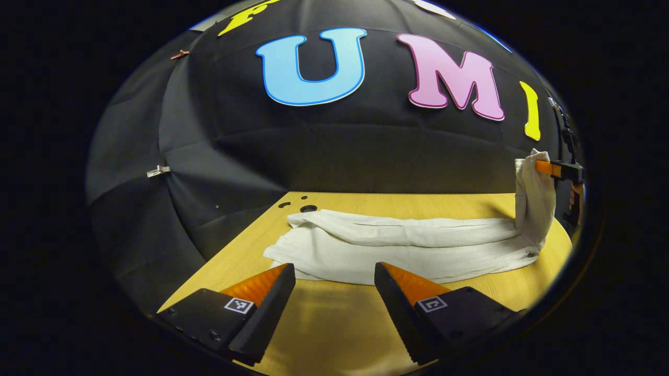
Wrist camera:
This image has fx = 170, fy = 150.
Between the cuffs near column 301, row 220 and point column 349, row 305, what's the distance? That's roughly 260 millimeters.
What's the distance to point column 449, row 241 from the camera position? Point column 449, row 241 sits about 287 millimeters away.
distance camera point column 349, row 305 Approximately 193 millimeters.
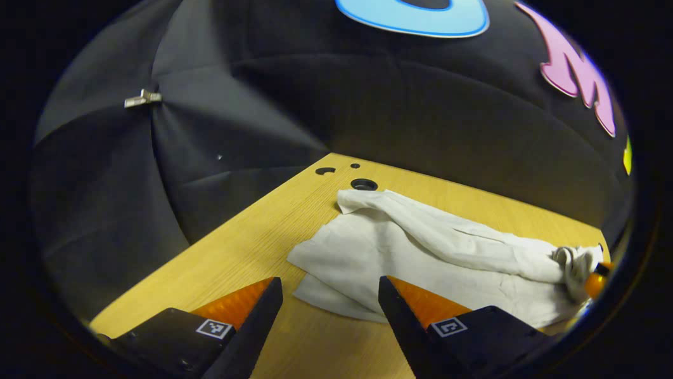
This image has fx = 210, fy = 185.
Between the wooden table near column 241, row 237 and the white trousers near column 431, row 255, what's the distance? That's roughly 255 millimeters.
What's the distance to the wooden table near column 241, row 237 from the camera position? The wooden table near column 241, row 237 sits about 250 millimeters away.
distance camera the white trousers near column 431, row 255 Approximately 228 millimeters.
